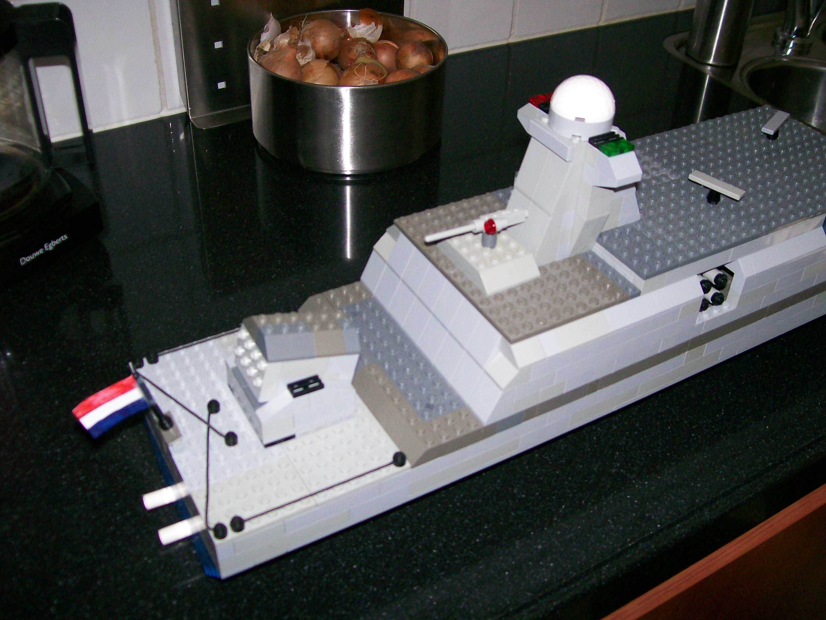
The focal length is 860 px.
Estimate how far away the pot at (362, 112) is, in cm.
68.7
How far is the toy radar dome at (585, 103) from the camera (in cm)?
41.0
